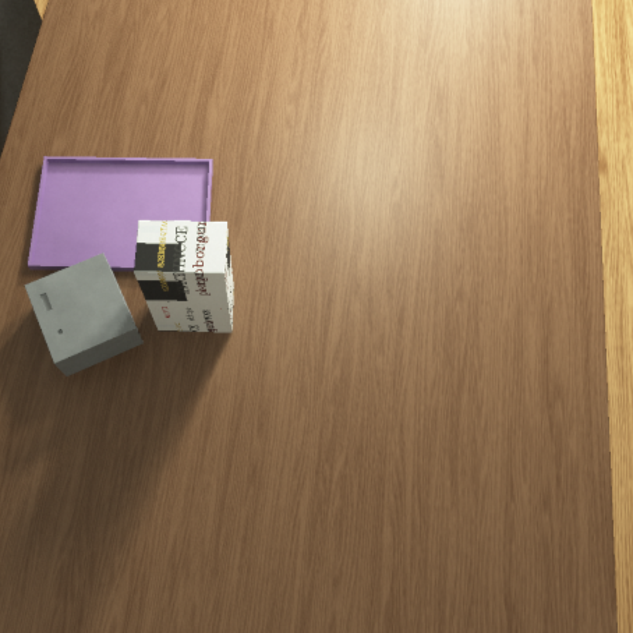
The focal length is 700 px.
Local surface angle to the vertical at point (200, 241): 90 deg
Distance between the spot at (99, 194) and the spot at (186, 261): 32 centimetres
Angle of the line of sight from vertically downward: 22 deg
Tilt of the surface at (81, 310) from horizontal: 0 deg
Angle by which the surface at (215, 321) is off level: 90 deg
